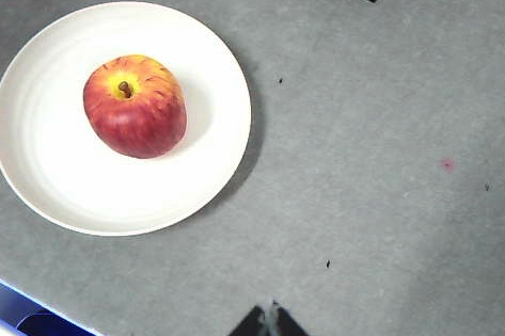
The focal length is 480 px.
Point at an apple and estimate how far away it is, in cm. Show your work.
Position in the image: (135, 110)
Opposite edges: (94, 128), (179, 86)
Apparent size = √((179 - 94)² + (128 - 86)²) = 95 px
True size ≈ 6.8 cm
Depth = focal length × true size / apparent size = 480 × 6.8 / 95 = 34.4 cm
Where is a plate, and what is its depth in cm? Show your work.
Position in the image: (92, 190)
Opposite edges: (121, 2), (121, 235)
Apparent size = 235 - 2 = 233 px
True size ≈ 19.7 cm
Depth = focal length × true size / apparent size = 480 × 19.7 / 233 = 40.6 cm
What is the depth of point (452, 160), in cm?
40.4
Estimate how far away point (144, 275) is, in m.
0.375
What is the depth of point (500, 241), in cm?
38.9
